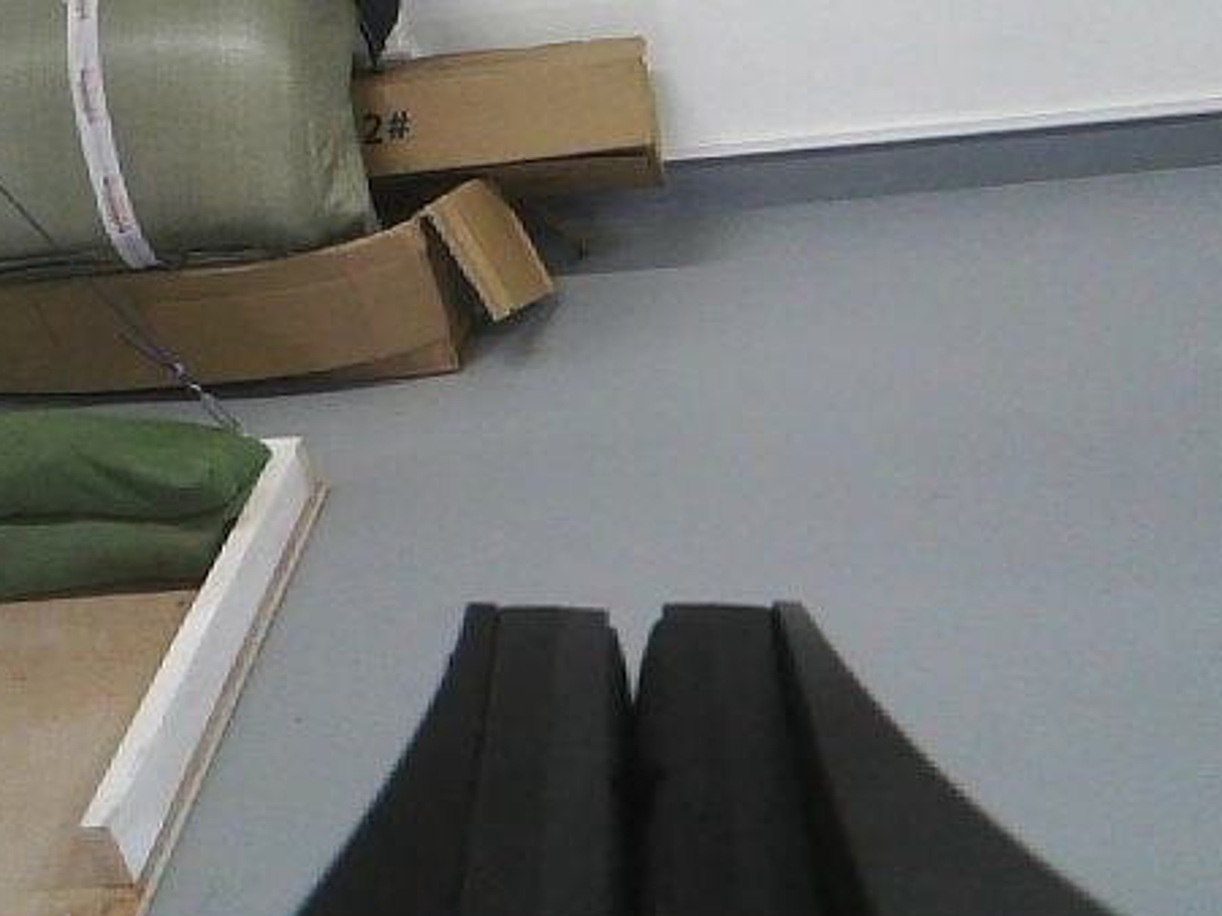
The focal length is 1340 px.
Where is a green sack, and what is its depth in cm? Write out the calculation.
Position in the image: (41, 459)
Edges: (55, 409), (59, 515)
Size in the image = √((59 - 55)² + (515 - 409)²) = 106 px
Real size ≈ 13.3 cm
Depth = focal length · real size / size in the image = 1340 · 13.3 / 106 = 168.1 cm
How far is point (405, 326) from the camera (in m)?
2.03
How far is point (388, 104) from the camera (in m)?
2.19
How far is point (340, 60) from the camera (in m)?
2.05
